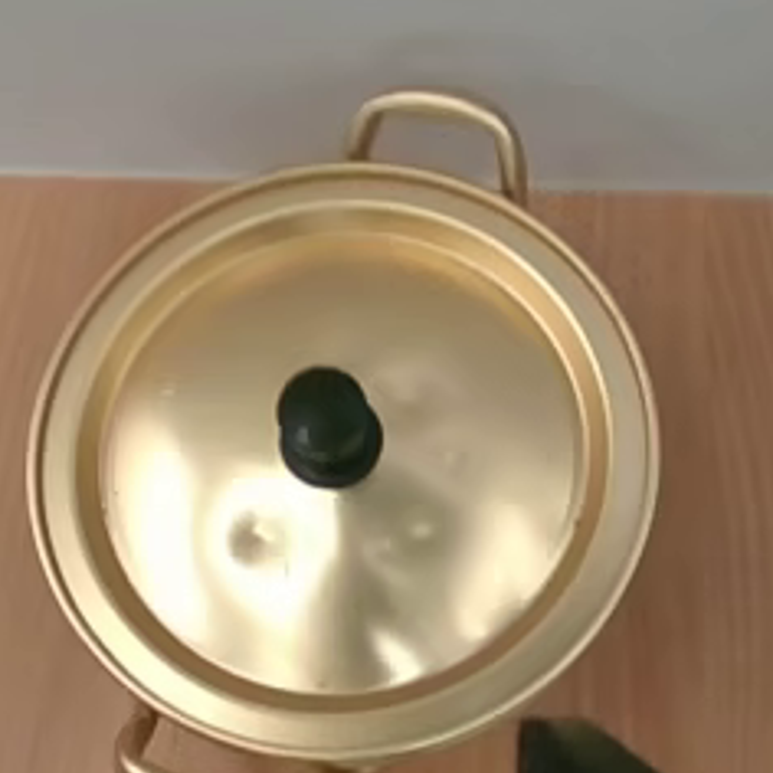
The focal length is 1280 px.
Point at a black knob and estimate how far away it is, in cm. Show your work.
Location: (332, 437)
Endpoints: (329, 368), (329, 486)
Size in the image = 486 - 368 = 118 px
Actual size ≈ 3.2 cm
Depth = focal length · actual size / size in the image = 1280 · 3.2 / 118 = 34.7 cm
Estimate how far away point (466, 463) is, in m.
0.339
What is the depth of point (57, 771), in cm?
40.2
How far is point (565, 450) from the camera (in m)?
0.340
